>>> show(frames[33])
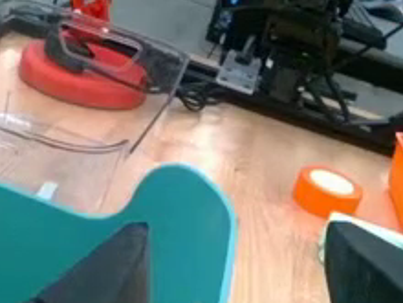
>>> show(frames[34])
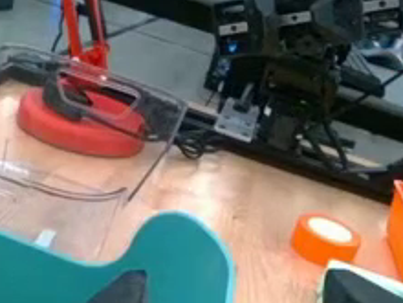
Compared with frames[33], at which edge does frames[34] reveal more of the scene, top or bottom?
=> top
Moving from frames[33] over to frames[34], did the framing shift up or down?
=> up
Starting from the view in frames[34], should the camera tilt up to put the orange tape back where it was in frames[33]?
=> no
